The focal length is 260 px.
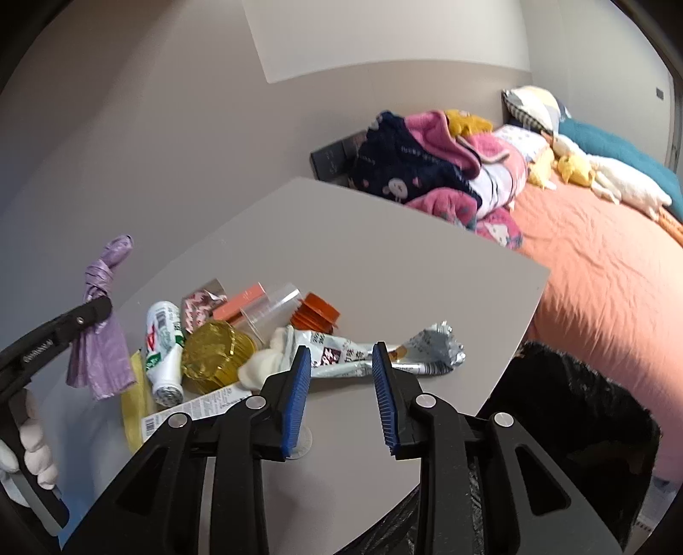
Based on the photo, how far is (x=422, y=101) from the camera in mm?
651

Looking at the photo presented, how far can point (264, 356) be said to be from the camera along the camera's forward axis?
0.639 feet

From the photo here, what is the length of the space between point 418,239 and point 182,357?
0.300 m

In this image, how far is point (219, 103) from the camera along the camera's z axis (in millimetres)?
336

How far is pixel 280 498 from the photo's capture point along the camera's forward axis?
0.493 feet

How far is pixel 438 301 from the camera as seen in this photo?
24.4cm

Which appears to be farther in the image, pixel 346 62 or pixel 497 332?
pixel 346 62

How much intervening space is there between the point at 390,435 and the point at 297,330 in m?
0.155

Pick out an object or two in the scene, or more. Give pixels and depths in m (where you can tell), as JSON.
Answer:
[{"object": "grey table", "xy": [341, 238], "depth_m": 0.345}, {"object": "crumpled silver wrapper", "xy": [431, 346], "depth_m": 0.187}, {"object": "orange cover", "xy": [598, 265]}]

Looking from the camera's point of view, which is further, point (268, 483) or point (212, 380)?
point (212, 380)

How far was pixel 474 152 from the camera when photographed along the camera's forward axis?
0.429 m

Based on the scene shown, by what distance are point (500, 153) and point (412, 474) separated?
77.3 cm

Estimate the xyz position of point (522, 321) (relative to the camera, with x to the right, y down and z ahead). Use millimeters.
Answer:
(171, 32, 205)

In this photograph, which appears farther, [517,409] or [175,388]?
[517,409]

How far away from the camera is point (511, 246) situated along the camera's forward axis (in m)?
0.542

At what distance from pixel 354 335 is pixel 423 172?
1.197 ft

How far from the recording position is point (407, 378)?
93 mm

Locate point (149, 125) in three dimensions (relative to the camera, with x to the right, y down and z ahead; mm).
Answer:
(-311, -263, 274)
